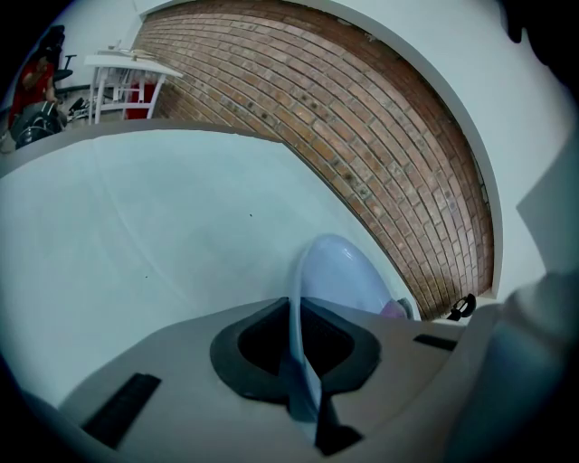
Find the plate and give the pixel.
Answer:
[344,276]

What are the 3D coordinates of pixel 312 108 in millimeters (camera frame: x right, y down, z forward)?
(97, -529, 471)

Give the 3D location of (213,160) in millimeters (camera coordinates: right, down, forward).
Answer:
(-106, -98, 164)

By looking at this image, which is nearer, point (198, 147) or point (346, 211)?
point (198, 147)

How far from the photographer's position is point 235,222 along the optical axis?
0.439ft

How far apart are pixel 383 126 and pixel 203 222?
0.701 m

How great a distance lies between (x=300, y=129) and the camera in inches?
20.83

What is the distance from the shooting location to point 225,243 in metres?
0.113

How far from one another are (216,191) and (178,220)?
0.190 ft

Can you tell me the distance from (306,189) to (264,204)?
0.181m

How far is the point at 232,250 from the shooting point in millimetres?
114

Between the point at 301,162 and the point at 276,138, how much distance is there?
0.472 ft

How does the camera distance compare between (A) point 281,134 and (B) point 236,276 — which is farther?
(A) point 281,134

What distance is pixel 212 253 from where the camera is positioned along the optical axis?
0.100 meters

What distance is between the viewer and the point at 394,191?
0.517 m

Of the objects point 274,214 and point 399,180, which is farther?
point 399,180

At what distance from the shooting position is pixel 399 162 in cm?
45.9

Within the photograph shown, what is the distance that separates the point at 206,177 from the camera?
0.139 metres
